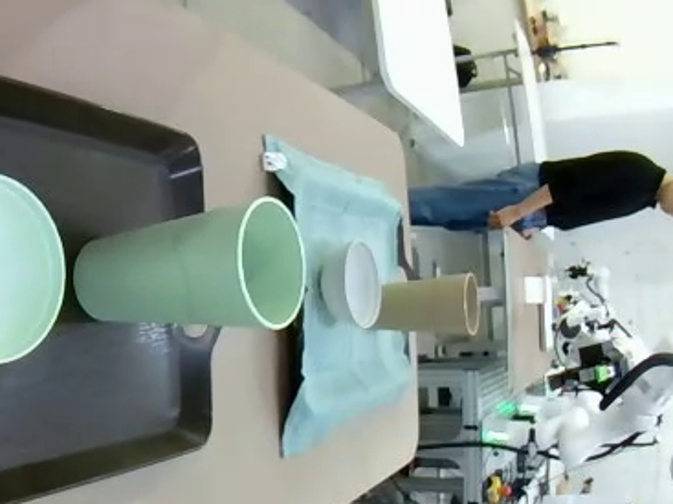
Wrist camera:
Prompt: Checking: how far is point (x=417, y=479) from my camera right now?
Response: 299.7 cm.

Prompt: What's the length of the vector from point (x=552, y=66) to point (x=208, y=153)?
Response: 384.6 cm.

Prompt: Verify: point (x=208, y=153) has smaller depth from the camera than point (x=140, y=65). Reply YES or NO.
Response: NO.

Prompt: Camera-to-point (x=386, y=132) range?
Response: 117.0 cm.

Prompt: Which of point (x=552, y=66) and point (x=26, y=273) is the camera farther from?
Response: Point (x=552, y=66).

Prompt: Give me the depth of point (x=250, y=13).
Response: 255.4 cm.

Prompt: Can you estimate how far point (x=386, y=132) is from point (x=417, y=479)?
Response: 224.5 cm.

